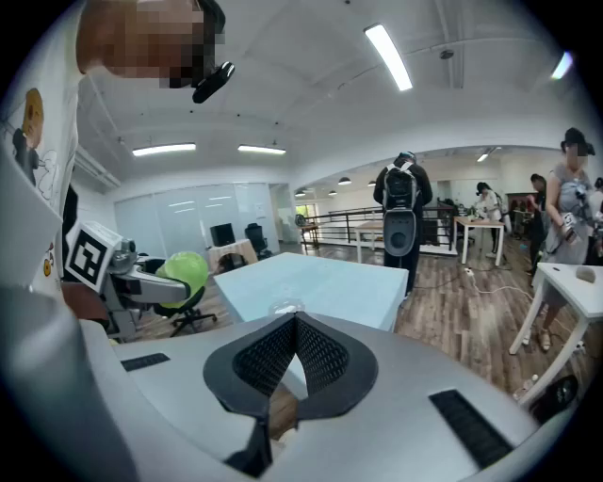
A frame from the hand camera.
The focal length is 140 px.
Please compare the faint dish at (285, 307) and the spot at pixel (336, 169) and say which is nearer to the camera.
The faint dish at (285, 307).
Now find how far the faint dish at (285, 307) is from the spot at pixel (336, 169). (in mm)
~3568mm.
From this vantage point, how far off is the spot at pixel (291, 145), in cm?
~373.4cm.
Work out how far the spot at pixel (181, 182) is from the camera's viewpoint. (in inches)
~100.7in.
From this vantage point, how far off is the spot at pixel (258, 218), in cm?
~382.6cm.
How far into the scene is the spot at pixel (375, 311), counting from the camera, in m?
~0.463m.
